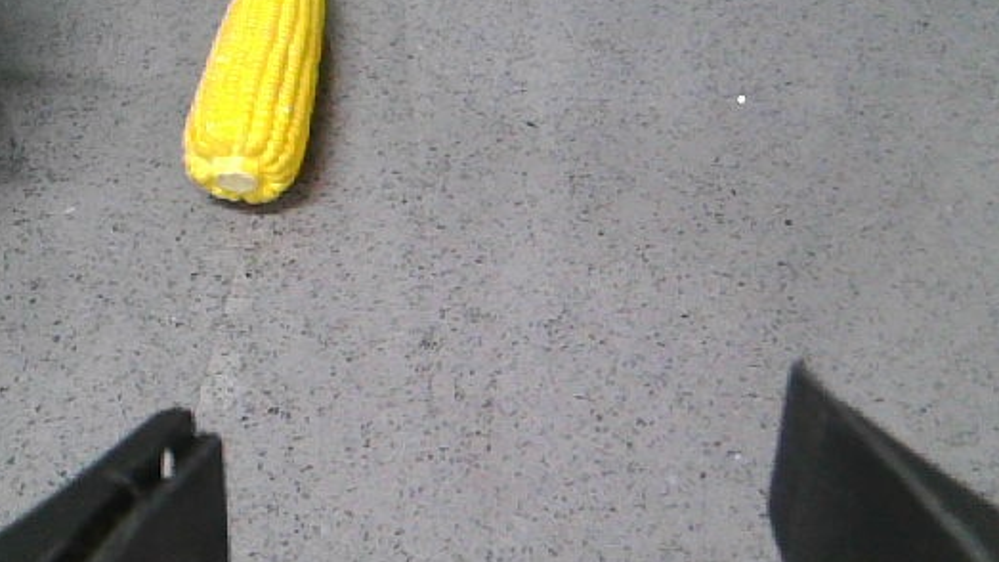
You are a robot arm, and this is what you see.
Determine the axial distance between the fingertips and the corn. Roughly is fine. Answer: 282 mm.
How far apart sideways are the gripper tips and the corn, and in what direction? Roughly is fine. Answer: 99 mm left.
